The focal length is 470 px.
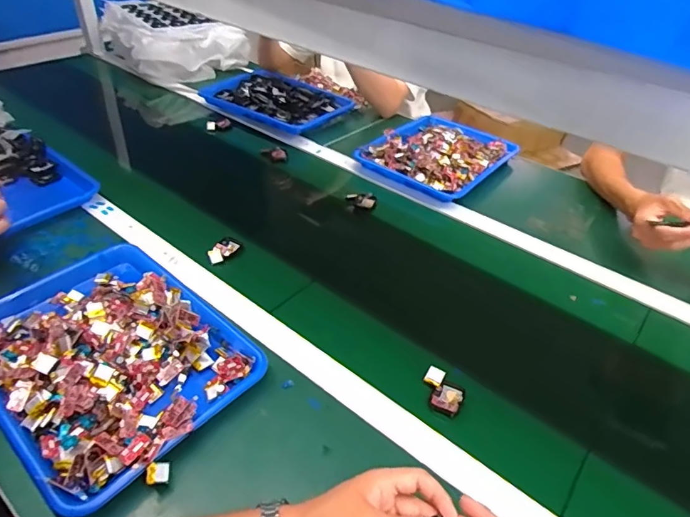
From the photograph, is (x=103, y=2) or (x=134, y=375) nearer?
(x=134, y=375)

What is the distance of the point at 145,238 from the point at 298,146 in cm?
40.6

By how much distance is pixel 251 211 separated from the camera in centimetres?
214.7

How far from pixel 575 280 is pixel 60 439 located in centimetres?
70.9

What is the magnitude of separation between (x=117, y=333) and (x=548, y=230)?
69.6cm

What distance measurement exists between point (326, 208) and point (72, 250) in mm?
802

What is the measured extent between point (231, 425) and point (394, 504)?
18.9 cm

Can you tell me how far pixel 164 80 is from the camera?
1.21 metres

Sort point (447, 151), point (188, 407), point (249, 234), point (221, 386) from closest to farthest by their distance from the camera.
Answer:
point (188, 407) → point (221, 386) → point (447, 151) → point (249, 234)

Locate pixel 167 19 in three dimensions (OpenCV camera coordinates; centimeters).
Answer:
(-47.4, -63.6, 123.2)

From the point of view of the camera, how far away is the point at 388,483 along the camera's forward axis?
40.6cm

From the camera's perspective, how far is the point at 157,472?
447 mm

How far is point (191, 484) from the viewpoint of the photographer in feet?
1.53

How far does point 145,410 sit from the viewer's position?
0.51 metres

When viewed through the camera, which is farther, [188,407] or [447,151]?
[447,151]

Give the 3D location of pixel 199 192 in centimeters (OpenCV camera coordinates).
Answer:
(-62.3, -28.3, 198.0)

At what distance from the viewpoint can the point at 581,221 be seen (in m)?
0.86

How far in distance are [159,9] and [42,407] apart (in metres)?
1.16

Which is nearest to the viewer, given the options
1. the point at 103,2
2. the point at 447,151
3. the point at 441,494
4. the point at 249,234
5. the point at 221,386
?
the point at 441,494

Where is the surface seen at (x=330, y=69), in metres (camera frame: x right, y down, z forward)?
(-0.040, -0.507, 1.261)

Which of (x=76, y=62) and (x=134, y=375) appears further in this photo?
(x=76, y=62)

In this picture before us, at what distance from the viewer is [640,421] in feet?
3.32

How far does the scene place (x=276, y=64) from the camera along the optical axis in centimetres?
130.0
